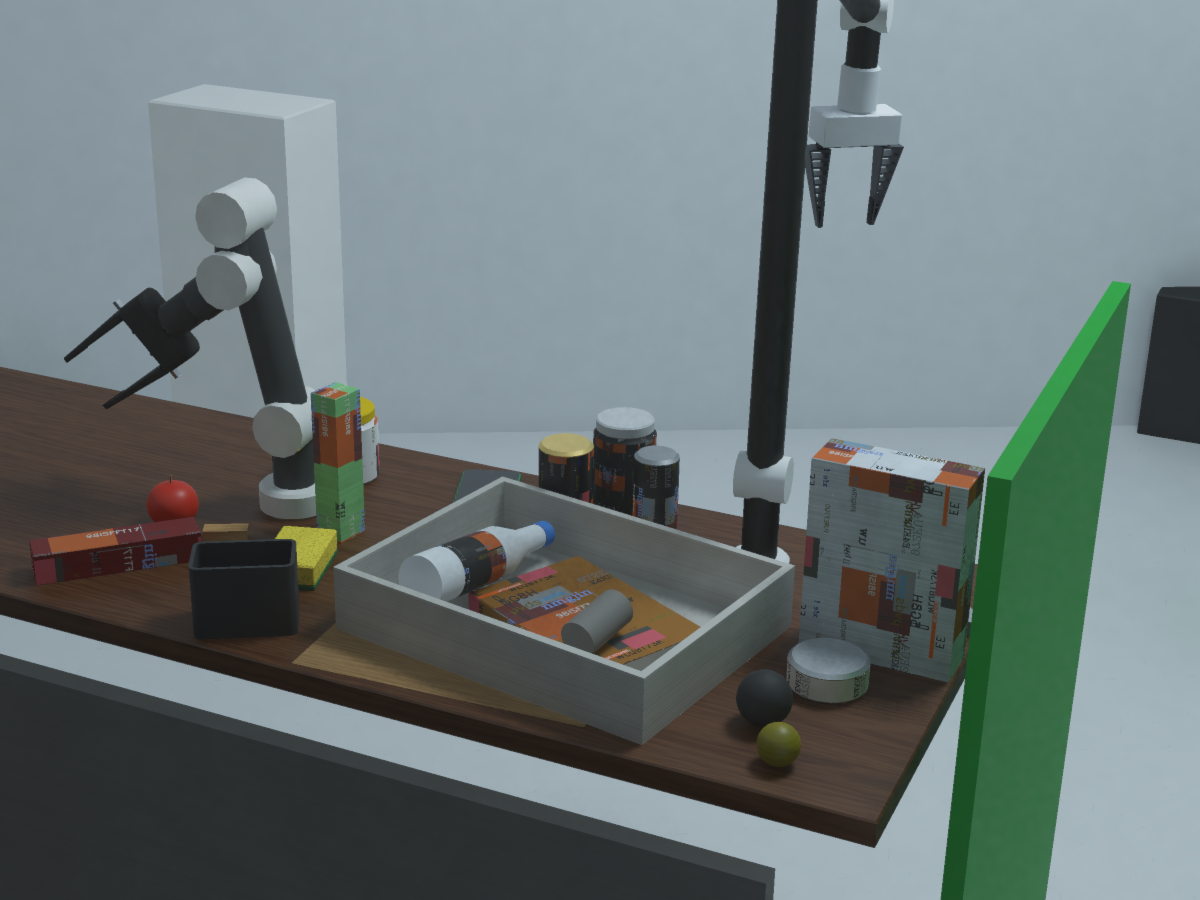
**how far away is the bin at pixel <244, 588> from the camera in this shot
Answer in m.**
Depth: 1.93 metres.

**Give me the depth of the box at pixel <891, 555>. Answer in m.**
The camera is 1.87 metres from the box at pixel <891, 555>.

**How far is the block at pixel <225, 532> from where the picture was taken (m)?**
About 2.17 metres from the camera.

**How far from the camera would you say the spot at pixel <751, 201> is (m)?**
About 4.40 metres.

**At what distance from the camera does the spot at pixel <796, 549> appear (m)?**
2.18 metres from the camera.

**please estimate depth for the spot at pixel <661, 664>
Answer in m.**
I'd say 1.77 metres.

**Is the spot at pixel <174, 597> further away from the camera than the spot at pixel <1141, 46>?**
no

